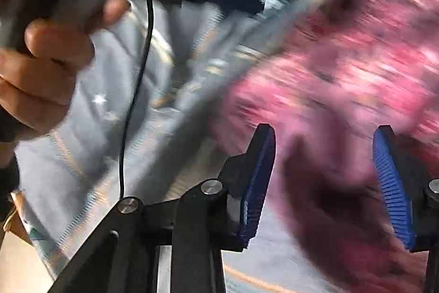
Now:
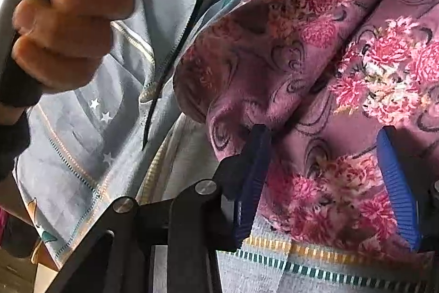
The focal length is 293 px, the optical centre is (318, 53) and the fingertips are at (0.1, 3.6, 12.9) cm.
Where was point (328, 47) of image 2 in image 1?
[409, 114]
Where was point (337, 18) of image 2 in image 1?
[419, 82]
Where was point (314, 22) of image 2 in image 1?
[393, 81]
